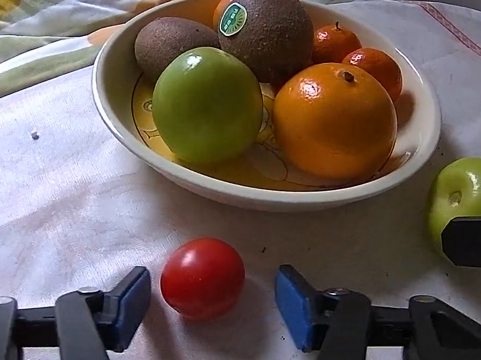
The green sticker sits 19.6 cm from the camera.
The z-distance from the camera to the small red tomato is 14.5 cm.
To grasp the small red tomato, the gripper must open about 3.1 cm.
